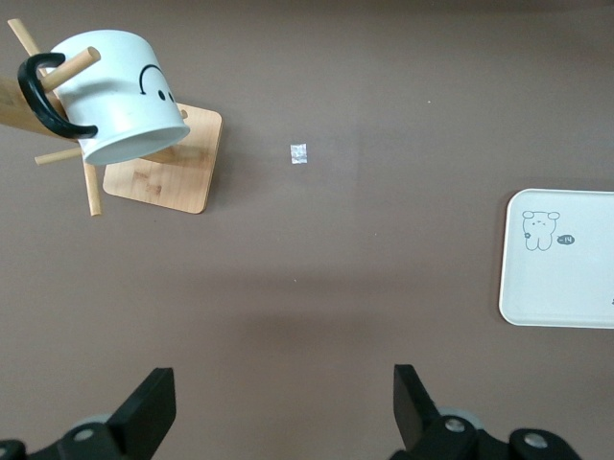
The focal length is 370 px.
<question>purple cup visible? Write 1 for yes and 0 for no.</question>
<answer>0</answer>
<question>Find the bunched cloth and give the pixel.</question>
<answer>Bunched cloth not visible.</answer>
